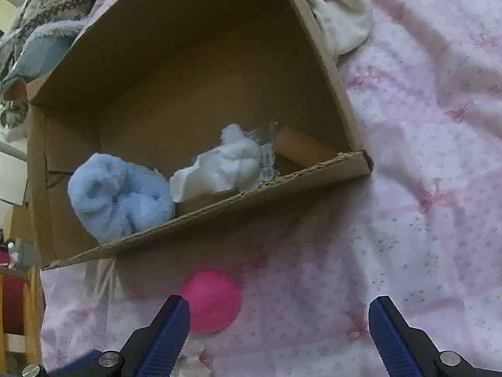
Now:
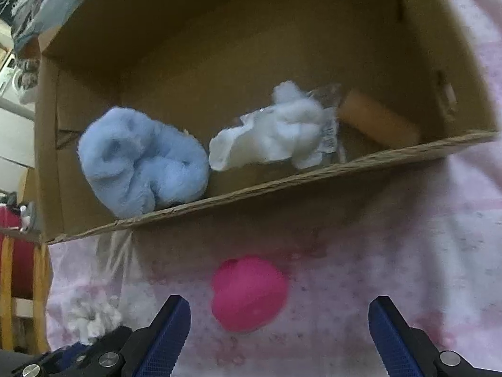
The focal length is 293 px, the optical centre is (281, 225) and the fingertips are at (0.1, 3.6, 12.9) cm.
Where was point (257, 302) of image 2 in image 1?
[217, 310]
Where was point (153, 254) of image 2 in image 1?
[133, 277]
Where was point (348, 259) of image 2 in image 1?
[285, 266]
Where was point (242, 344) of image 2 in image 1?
[208, 346]
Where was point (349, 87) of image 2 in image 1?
[282, 124]
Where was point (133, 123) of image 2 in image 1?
[111, 165]
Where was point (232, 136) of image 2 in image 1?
[185, 174]
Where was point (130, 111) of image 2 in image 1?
[108, 156]
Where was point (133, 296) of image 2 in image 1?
[118, 315]
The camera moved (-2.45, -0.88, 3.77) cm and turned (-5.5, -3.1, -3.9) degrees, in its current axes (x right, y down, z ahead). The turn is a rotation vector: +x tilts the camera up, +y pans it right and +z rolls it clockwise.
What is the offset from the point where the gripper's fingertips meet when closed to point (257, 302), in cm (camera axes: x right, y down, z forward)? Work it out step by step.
Same point in image 1: (217, 310)
Lens distortion: too large to triangulate
Depth by eye ≈ 15.2 cm
Right of the camera = (x − centre x) × depth ÷ focal length = (257 − 281) × 15.2 ÷ 293 = -1.2 cm
Down from the camera = (y − centre y) × depth ÷ focal length = (302 − 225) × 15.2 ÷ 293 = 4.0 cm
Offset = (right, down, depth) − fingertips = (-1.2, 4.0, 15.2) − (0.1, 3.6, 12.9) = (-1.3, 0.4, 2.3) cm
Is that point where the fingertips would close? no
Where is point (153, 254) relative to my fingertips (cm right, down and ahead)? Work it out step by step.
Same point in image 1: (133, 277)
Lens distortion: too large to triangulate
Depth by eye ≈ 23.3 cm
Right of the camera ≈ -11.0 cm
Down from the camera ≈ 2.5 cm
Offset = (right, down, depth) − fingertips = (-11.0, 2.5, 23.3) − (0.1, 3.6, 12.9) = (-11.1, -1.1, 10.4) cm
Is that point where the fingertips would close? no
